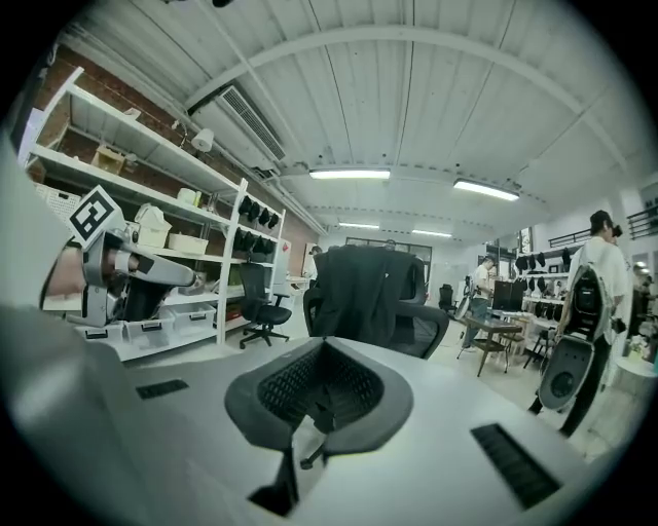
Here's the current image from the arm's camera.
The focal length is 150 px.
the depth at pixel (x=465, y=256) in meters?
Answer:
4.75
Does pixel (x=249, y=253) lie farther from the camera than pixel (x=432, y=198)? True or false?
Answer:
False.
Pick the farther one: pixel (x=455, y=331) or pixel (x=321, y=289).
Answer:
pixel (x=455, y=331)
For this image, is pixel (x=434, y=205) less than 1.6 metres away from the camera? True or false?
Answer:
False.
Judging from the image, how far is pixel (x=275, y=146) from pixel (x=432, y=198) in meters?
Answer:
3.28
Depth reading at pixel (x=275, y=146) in meters?
Answer:
1.87
